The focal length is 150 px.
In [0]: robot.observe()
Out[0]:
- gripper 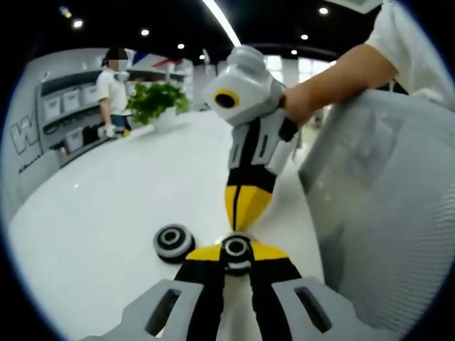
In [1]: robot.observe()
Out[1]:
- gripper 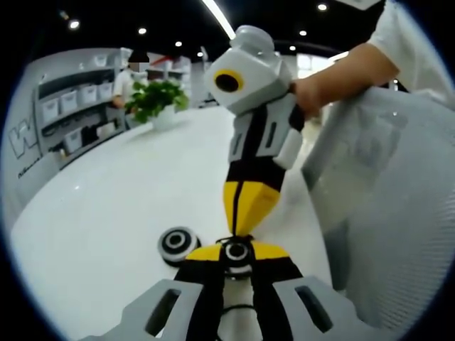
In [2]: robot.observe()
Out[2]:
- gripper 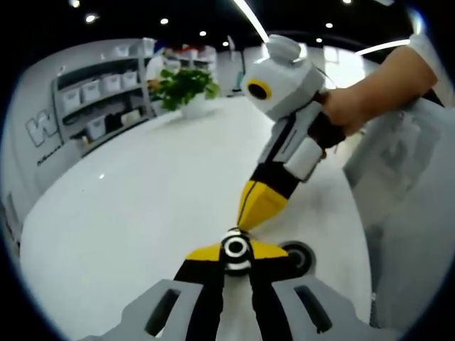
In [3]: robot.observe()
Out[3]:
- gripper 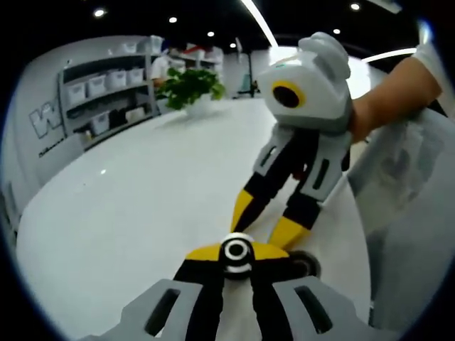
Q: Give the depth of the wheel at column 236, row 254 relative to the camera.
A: ~11.8 cm
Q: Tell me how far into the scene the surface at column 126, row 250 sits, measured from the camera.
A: ~13.2 cm
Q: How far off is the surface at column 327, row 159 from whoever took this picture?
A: ~10.4 cm
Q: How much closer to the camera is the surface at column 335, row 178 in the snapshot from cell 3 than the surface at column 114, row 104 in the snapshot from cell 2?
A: 167.8 cm
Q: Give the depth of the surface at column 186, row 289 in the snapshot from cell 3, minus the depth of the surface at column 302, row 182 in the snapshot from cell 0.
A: -21.6 cm
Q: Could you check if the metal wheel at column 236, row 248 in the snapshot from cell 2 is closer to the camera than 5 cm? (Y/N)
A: N
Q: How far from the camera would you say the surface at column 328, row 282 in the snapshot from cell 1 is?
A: ~8.9 cm
